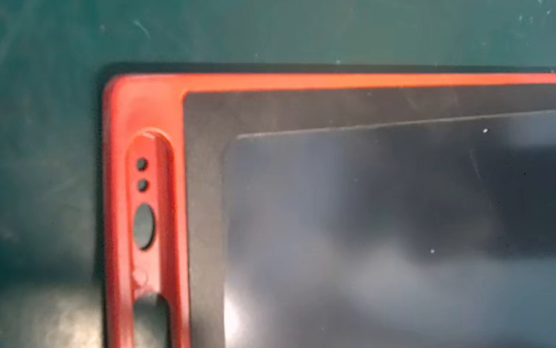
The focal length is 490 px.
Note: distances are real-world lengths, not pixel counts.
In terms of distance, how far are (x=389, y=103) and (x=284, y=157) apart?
3.8cm

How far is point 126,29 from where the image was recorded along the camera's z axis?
86 millimetres

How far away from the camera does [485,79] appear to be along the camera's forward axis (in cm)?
16.3

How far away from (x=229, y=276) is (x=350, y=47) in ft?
0.198

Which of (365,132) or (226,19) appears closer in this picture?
(226,19)

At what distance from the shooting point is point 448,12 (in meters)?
0.148

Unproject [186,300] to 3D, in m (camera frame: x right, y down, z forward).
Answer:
(-0.019, 0.024, 0.099)

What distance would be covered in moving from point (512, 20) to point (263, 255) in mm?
118

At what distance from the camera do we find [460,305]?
0.552ft

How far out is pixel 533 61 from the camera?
7.21 inches

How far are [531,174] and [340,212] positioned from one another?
0.311 ft

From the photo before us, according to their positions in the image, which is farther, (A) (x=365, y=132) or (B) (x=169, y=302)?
(A) (x=365, y=132)

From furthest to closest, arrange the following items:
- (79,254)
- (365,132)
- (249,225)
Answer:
(365,132), (249,225), (79,254)

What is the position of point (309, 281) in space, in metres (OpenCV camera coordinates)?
(0.006, 0.024, 0.122)

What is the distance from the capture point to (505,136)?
0.568ft

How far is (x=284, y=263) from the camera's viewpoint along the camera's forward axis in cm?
11.6

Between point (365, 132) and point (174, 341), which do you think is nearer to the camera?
point (174, 341)

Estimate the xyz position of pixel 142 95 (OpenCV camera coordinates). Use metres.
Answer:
(-0.026, -0.013, 0.087)

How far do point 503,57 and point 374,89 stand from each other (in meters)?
0.065

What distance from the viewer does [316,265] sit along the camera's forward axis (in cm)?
12.3

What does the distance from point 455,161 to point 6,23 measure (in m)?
0.130

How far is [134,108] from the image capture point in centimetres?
8.6

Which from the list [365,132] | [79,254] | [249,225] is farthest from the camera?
[365,132]
